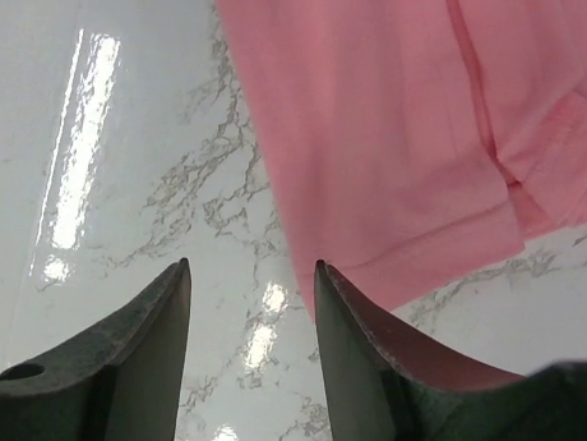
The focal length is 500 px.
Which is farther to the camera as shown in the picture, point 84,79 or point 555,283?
point 555,283

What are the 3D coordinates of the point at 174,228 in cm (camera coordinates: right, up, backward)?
(-5.5, -0.3, -22.7)

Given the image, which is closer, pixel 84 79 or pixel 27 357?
pixel 84 79

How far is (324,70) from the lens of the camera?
0.686 feet

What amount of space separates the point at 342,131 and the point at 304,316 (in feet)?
0.29

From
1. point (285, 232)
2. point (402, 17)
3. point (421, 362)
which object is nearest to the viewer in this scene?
point (421, 362)

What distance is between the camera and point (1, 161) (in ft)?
0.70

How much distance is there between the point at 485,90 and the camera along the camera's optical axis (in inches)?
8.24

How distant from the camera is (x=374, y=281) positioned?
216 mm

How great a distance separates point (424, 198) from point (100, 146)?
143 millimetres

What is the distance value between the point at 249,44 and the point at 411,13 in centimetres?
6.7

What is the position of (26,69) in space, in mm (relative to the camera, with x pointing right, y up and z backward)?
(-115, 65, -205)

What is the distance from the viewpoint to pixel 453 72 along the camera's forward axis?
0.21 metres

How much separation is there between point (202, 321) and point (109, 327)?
0.15 meters

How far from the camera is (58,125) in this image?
0.21 meters

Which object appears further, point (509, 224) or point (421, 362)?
point (509, 224)

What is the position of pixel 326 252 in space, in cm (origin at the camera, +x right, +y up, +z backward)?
(1.4, -1.4, -22.2)

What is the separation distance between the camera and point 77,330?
23.7 centimetres

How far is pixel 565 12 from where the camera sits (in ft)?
0.69

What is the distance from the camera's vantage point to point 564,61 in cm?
19.2

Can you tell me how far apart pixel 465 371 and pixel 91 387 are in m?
0.05

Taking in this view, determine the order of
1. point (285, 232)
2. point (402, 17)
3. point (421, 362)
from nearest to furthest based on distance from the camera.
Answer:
point (421, 362) → point (402, 17) → point (285, 232)

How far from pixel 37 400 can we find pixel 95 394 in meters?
0.02
